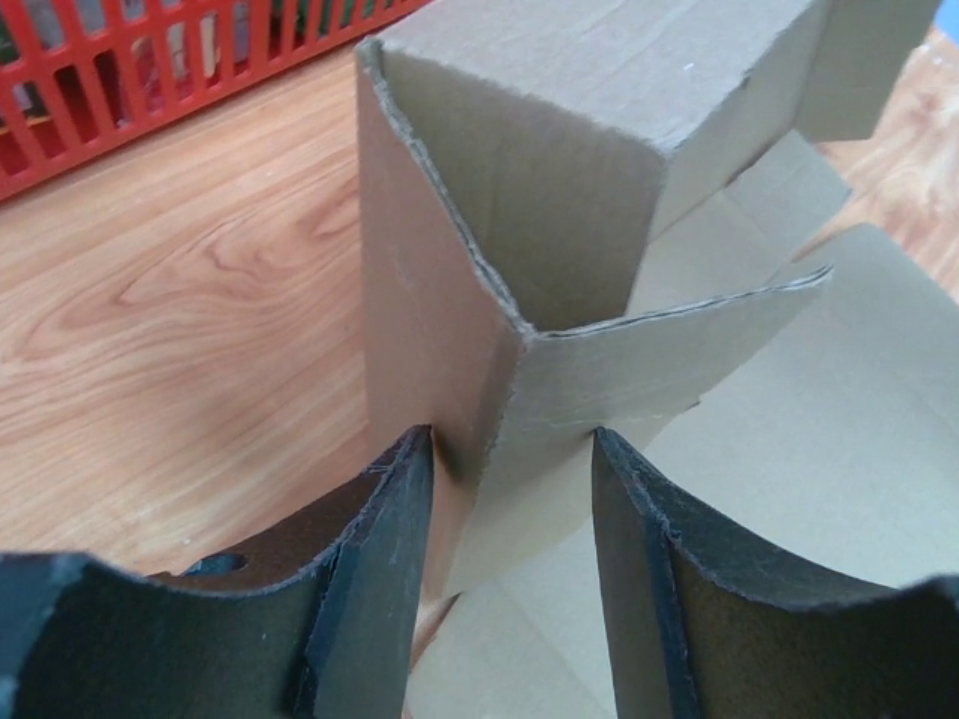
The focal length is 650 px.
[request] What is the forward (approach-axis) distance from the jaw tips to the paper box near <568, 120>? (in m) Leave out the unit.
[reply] 0.013
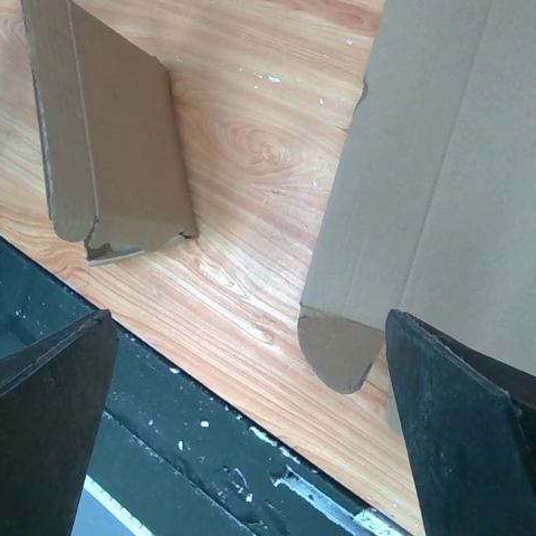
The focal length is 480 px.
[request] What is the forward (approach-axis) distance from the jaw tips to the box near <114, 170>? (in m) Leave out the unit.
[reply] 0.130
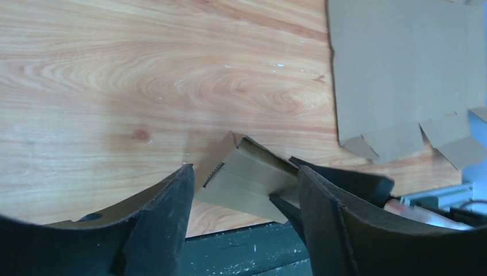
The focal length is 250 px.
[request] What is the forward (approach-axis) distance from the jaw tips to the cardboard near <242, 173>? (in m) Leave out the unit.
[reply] 0.051
